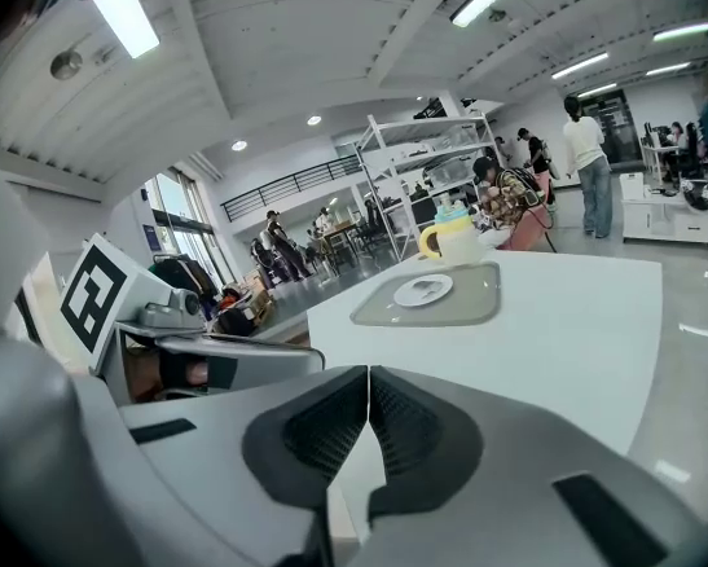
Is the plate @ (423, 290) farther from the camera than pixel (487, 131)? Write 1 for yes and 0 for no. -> 0
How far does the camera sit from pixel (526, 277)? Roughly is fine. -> 0.31 metres
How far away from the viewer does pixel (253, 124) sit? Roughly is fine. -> 1.73 metres
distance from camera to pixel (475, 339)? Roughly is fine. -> 0.26 metres
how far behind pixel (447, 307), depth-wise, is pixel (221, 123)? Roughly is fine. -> 1.20 metres
